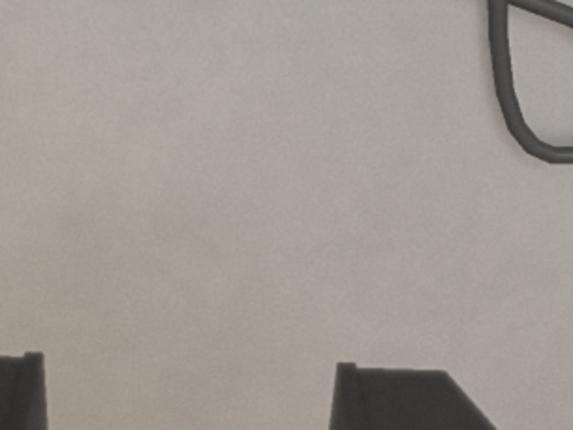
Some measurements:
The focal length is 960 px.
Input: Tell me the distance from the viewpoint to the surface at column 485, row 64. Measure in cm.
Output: 19 cm
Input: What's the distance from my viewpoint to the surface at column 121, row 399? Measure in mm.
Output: 226 mm
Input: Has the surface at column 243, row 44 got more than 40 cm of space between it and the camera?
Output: nope
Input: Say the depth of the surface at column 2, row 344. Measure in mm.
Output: 217 mm
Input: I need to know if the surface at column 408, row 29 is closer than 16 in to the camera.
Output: yep
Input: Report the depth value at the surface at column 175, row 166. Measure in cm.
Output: 20 cm
